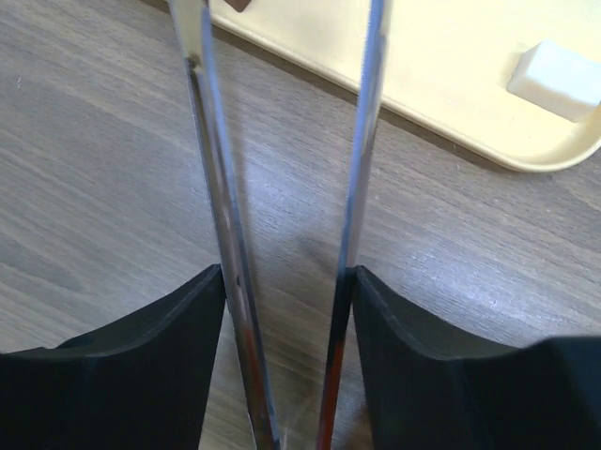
does the tool need to go right to center on the yellow tray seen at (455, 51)
True or false? -> true
depth of the yellow tray
Reply in plain English. -> The yellow tray sits about 17.2 cm away.
